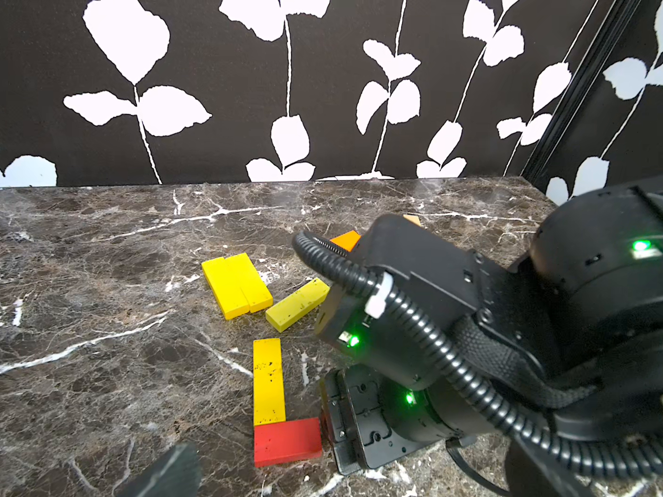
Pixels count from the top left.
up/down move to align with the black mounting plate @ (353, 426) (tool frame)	Down 9.9 cm.
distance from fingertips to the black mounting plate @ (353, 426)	13.4 cm.
